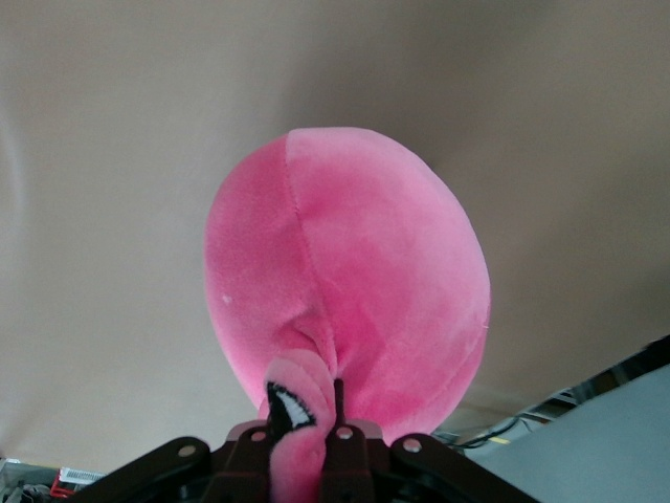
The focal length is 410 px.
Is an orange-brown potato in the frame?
No.
The toy at (345, 283) is how far from the camera? Write 'null' for anything that's not in the picture.
6.9 inches.
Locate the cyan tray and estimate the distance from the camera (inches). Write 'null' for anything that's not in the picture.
null
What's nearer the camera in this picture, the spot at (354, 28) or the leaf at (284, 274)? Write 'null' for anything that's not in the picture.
null
need distance the spot at (515, 250) to the spot at (224, 244)
21.1 inches.
